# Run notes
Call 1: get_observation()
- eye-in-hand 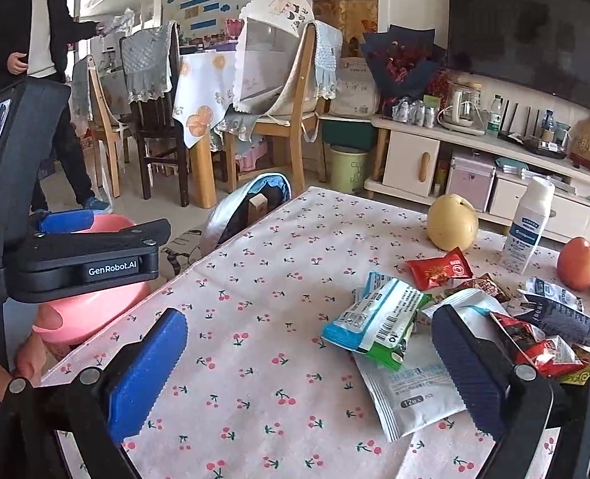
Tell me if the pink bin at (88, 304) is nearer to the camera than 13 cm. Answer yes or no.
no
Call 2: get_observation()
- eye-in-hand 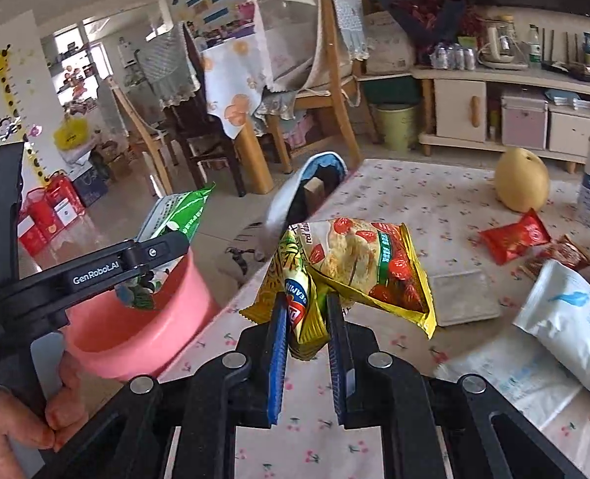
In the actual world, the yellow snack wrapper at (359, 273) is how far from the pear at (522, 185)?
30.3 cm
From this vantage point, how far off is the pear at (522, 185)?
28.6 cm
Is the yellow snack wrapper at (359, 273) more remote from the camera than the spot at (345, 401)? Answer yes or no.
yes
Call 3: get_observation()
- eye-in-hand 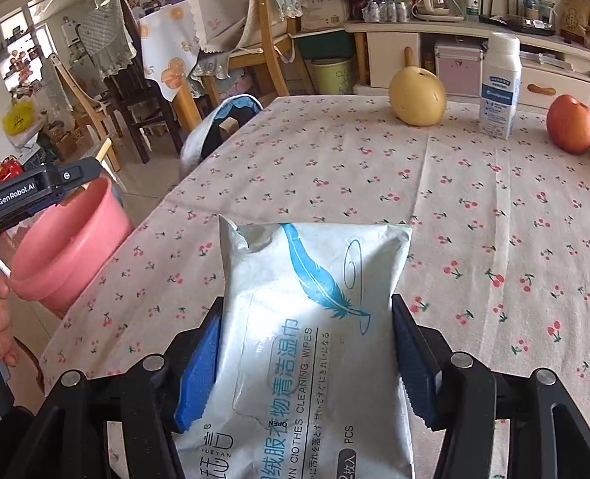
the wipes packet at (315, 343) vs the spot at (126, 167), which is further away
the spot at (126, 167)
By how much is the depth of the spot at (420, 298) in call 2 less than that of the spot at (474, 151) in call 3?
18.4 cm
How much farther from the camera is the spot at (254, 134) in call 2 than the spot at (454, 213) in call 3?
112.9 cm
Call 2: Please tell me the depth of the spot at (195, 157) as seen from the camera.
161.5 cm
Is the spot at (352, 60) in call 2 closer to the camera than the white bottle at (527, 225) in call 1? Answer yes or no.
no
